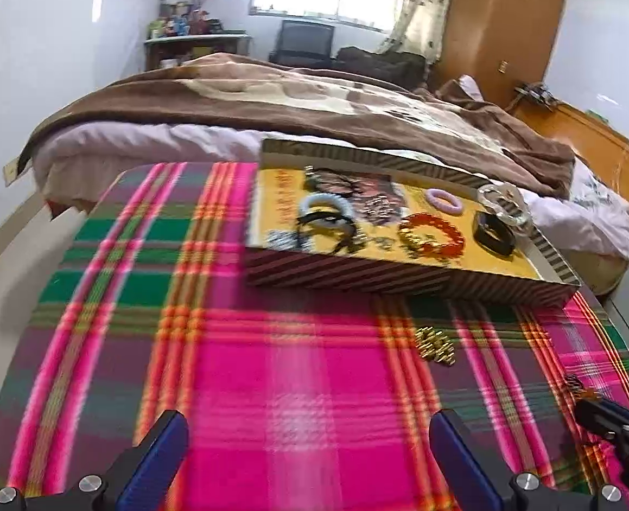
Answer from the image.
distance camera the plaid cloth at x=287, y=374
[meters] 0.179 meters
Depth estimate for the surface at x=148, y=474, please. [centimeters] 6.7 centimeters
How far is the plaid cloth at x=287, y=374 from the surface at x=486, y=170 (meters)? 0.873 meters
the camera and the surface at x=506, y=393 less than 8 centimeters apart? No
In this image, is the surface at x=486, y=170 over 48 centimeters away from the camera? Yes
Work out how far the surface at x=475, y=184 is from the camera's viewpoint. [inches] 17.5 inches
